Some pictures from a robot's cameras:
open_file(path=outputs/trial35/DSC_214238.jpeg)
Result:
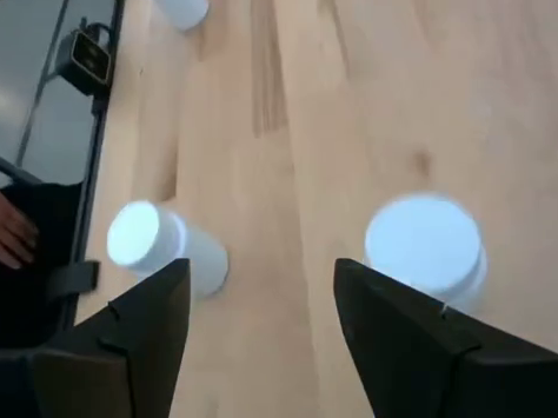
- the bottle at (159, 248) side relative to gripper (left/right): left
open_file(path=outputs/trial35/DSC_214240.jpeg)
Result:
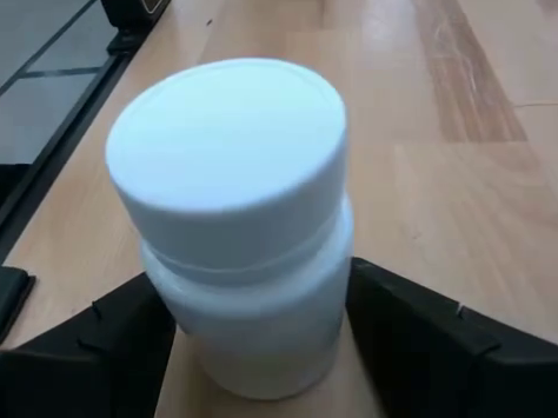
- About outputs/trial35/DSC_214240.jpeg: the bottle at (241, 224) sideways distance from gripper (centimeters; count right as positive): -0.8
